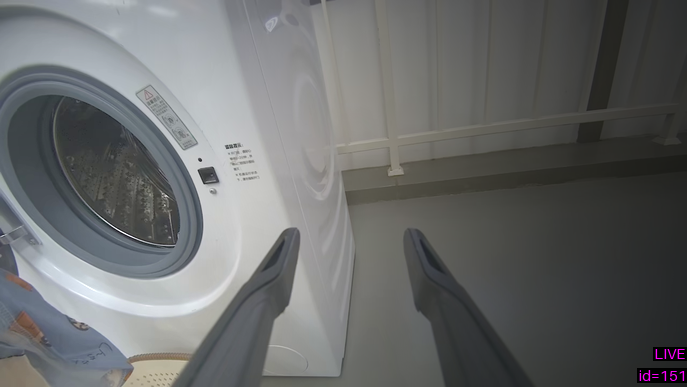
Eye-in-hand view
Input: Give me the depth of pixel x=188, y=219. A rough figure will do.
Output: 36 cm
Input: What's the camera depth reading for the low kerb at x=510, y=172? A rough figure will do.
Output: 92 cm
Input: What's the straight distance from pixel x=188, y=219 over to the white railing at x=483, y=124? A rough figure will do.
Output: 99 cm
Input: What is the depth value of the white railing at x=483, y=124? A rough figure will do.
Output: 96 cm
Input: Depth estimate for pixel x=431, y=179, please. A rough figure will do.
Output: 98 cm
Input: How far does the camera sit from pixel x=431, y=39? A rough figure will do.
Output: 86 cm
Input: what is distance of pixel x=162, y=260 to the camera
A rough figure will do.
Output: 40 cm
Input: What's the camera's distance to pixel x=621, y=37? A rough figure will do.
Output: 80 cm
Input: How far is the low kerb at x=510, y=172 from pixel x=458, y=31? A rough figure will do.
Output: 51 cm
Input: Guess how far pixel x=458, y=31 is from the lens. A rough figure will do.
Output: 84 cm
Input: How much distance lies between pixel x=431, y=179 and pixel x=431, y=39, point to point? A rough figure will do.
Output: 48 cm
